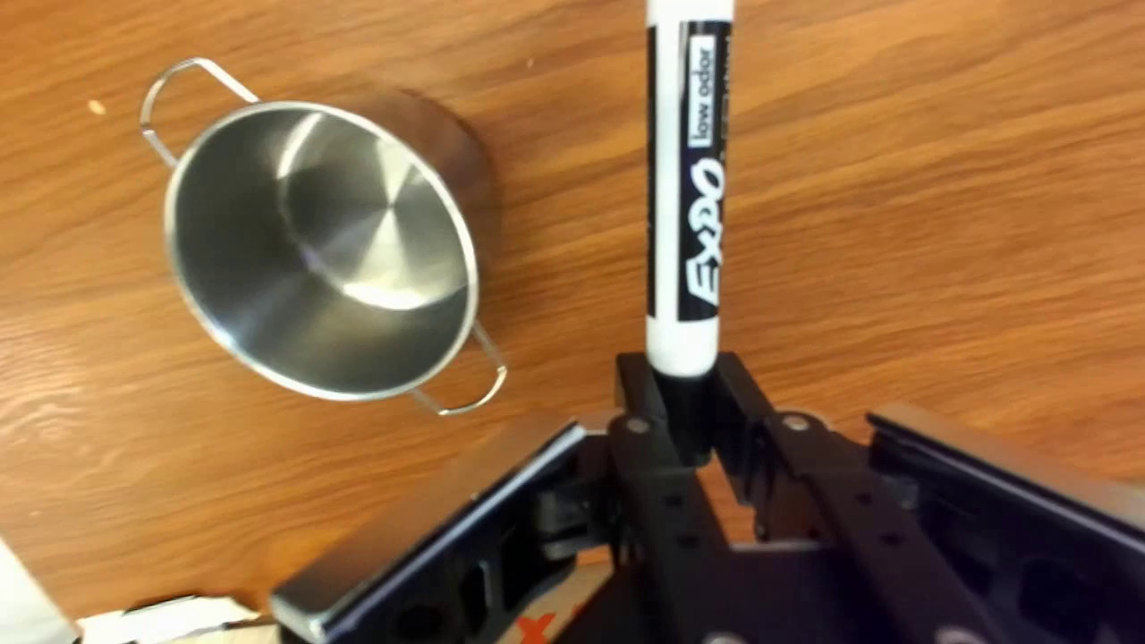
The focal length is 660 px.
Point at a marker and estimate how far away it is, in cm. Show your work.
Position in the image: (682, 249)
Opposite edges: (648, 189), (725, 189)
Size in the image = 725 − 648 = 77 px
Actual size ≈ 1.6 cm
Distance from the camera = focal length × actual size ÷ size in the image = 660 × 1.6 ÷ 77 = 13.7 cm
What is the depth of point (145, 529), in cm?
34.8
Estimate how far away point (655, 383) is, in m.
0.151
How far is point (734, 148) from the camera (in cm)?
24.1
